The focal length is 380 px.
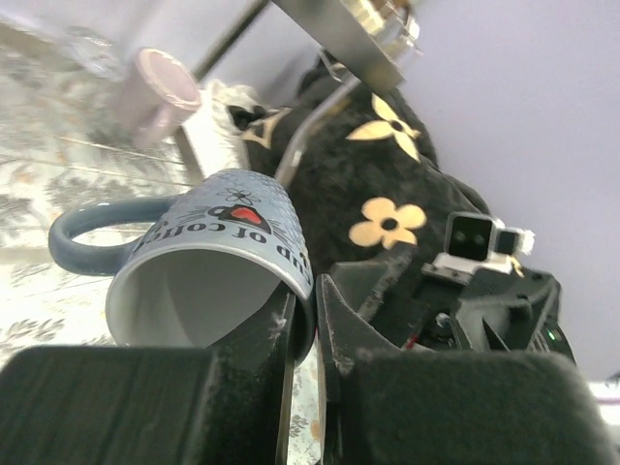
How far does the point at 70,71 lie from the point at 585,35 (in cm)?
87.8

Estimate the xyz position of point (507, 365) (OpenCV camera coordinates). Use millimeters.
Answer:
(17, 11, 33)

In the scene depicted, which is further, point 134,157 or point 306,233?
point 306,233

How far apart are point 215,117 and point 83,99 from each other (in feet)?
0.912

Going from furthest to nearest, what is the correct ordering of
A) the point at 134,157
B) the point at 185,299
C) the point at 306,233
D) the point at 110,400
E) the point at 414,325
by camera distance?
the point at 306,233 > the point at 134,157 > the point at 414,325 > the point at 185,299 > the point at 110,400

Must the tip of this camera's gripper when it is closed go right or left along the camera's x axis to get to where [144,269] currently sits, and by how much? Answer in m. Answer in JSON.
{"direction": "left", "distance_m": 0.053}

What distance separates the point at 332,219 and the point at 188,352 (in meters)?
0.602

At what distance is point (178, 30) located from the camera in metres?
0.677

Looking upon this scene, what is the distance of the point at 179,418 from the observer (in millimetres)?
30

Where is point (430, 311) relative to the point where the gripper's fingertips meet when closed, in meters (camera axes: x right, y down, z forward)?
(0.101, 0.042, 0.159)

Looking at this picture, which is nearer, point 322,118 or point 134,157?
point 322,118

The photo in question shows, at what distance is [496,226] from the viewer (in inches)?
13.10

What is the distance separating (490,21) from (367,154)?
16.44 inches

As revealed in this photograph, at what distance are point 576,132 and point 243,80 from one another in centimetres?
69.0

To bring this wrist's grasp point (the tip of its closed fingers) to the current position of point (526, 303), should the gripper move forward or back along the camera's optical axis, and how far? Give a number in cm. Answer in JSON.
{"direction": "forward", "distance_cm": 9.9}

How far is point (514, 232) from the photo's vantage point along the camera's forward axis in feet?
1.099

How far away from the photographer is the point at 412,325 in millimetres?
298

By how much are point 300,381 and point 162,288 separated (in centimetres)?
49.1

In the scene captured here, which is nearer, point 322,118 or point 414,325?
point 414,325

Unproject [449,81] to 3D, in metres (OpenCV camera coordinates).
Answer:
(0.296, -0.335, 0.802)

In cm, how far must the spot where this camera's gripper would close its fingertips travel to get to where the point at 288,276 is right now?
3.7

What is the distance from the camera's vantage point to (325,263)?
2.106 ft

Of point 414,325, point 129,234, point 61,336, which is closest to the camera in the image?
point 414,325

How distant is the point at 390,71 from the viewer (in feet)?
1.177

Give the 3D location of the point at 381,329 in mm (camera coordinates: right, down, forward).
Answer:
(56, 75, 307)

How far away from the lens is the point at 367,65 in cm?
33.4

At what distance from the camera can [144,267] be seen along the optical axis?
12.6cm
